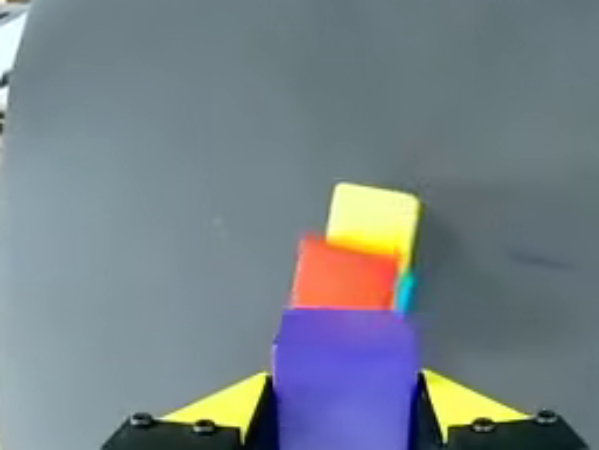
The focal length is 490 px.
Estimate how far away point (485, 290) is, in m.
0.262
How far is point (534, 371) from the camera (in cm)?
25.5
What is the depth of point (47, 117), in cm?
32.4
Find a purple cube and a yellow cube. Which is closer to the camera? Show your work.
Purple cube: at (343, 367), depth ≈ 9.0 cm
Yellow cube: at (371, 218), depth ≈ 18.5 cm
Comparison: 9.0 < 18.5
Closer to the camera: purple cube
